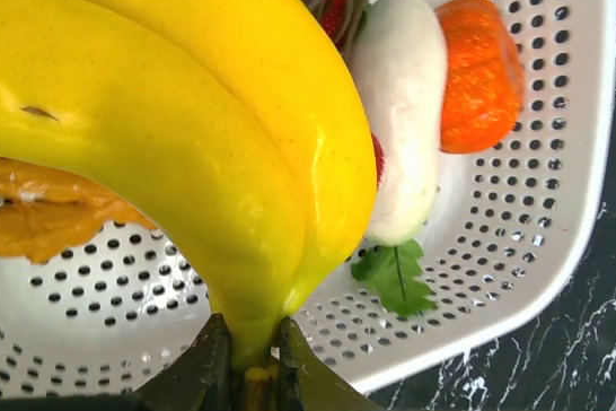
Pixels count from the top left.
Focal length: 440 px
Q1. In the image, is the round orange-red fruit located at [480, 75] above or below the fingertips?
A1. Above.

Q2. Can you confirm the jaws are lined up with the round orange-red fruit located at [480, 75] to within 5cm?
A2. Nope.

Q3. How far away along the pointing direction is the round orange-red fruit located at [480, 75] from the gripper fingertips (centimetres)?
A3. 13.8cm.

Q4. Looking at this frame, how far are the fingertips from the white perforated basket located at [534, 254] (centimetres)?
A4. 20.7cm.

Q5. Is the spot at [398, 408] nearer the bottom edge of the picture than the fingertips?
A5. Yep.

